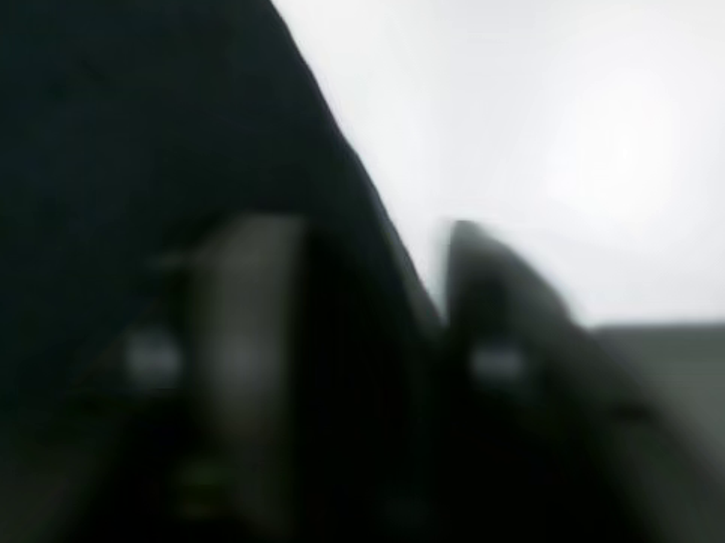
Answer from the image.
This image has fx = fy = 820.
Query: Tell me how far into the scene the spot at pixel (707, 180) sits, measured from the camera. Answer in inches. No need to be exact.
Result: About 4 in.
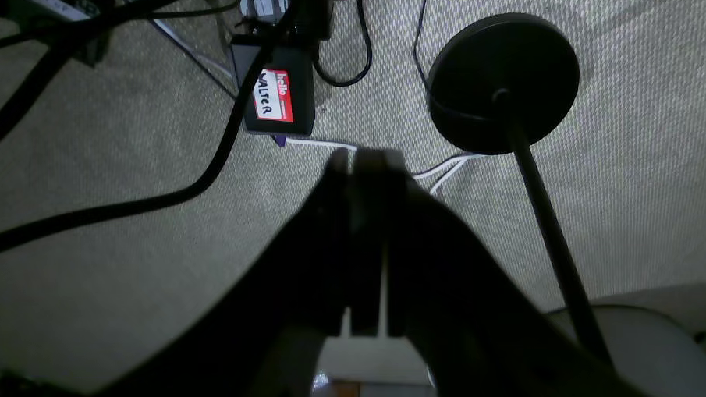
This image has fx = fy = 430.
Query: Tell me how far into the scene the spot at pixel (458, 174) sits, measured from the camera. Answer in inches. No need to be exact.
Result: About 30 in.
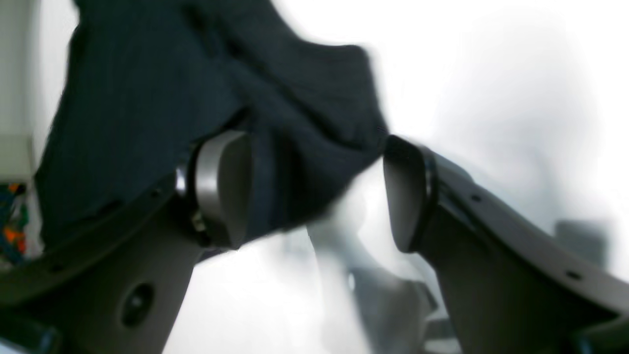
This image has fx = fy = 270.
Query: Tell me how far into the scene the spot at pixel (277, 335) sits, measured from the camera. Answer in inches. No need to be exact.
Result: About 6 in.
